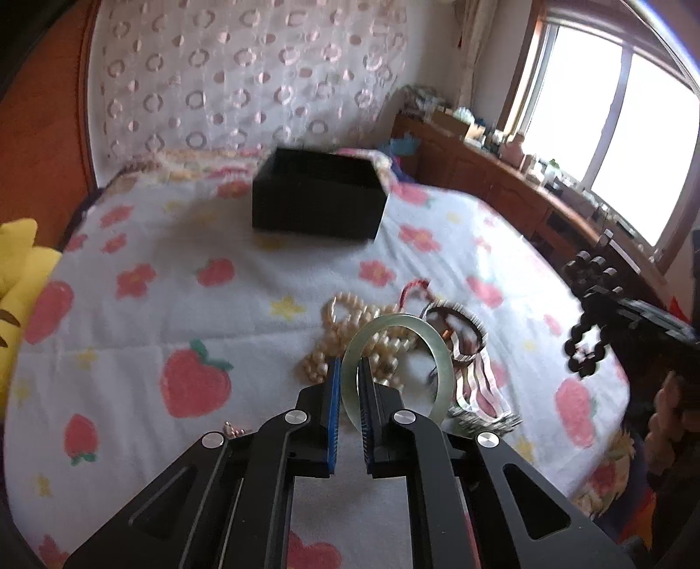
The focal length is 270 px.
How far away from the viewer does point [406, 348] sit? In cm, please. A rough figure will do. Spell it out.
Eighteen centimetres.
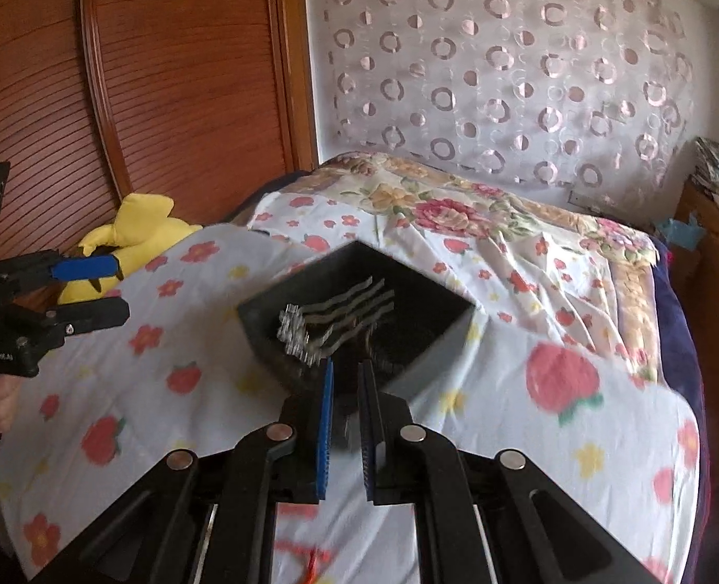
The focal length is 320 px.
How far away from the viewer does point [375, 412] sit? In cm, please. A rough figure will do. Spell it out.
Nine centimetres.
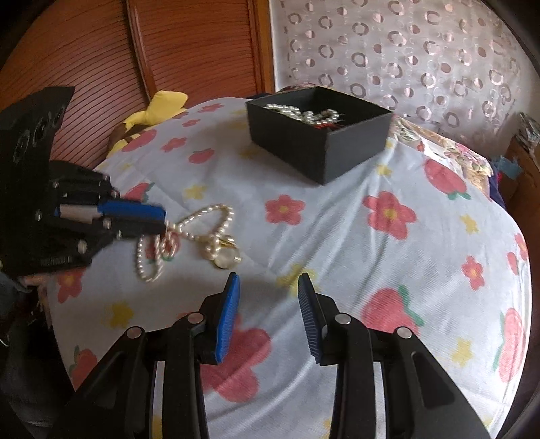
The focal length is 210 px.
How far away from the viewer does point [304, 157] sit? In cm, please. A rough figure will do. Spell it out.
Nineteen centimetres.
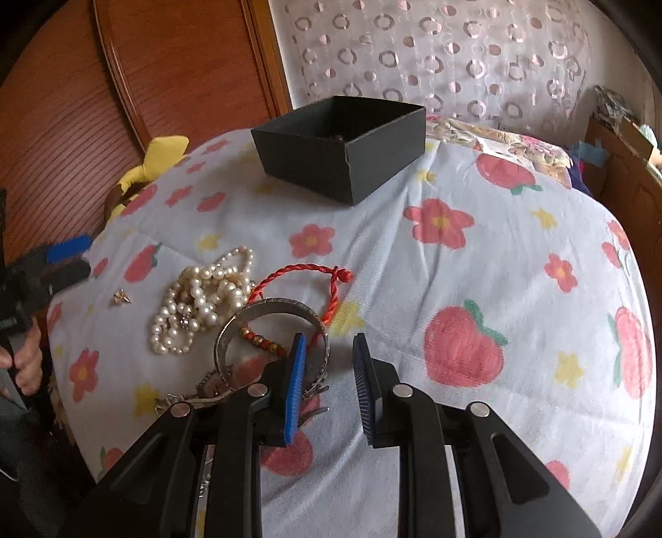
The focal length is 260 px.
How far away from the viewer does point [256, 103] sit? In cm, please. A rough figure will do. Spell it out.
Ninety-eight centimetres.
